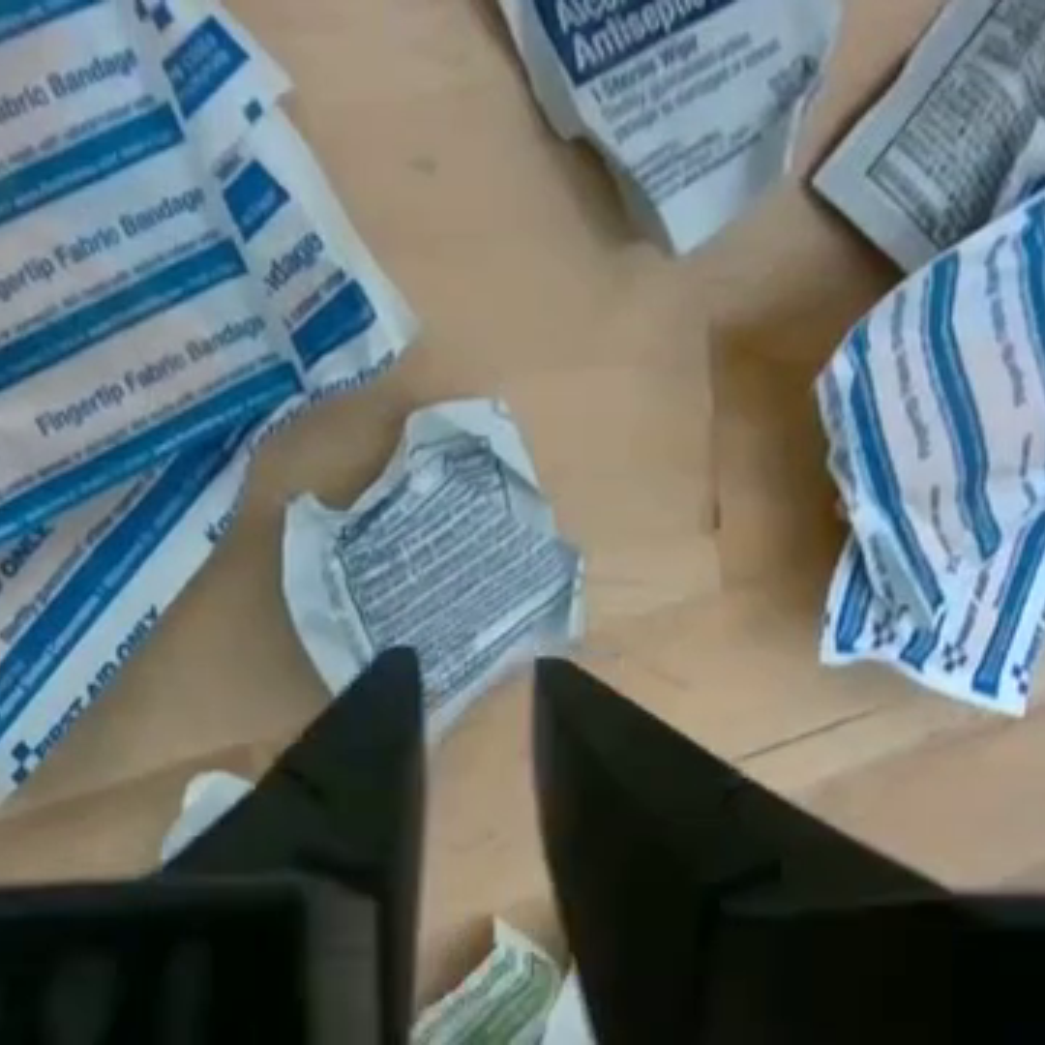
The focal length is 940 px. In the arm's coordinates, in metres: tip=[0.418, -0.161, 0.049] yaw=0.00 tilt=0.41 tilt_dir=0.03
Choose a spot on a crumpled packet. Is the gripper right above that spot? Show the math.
Crumpled packet: at (431, 561)
Where the gripper would land: (411, 621)
Error right in the image: about 0.003 m
Error up in the image: about 0.008 m
Image right, in the arm's axes = (cos(yaw), sin(yaw)) = (cos(0.00), sin(0.00)) = (1.000, 0.000)
Image up, in the arm's axes = (-sin(yaw), cos(yaw)) = (0.000, 1.000)
Move = error right * image right + error up * image up = 0.003 * (1.000, 0.000) + 0.008 * (0.000, 1.000) = (0.003, 0.008) m
New position = tip + move = (0.418, -0.161) + (0.003, 0.008) = (0.421, -0.153) m
Length of the move = sqrt(0.003^2 + 0.008^2) = 0.009 m
Lined up (within 0.02 m)? 0.009 < 0.02, so yes
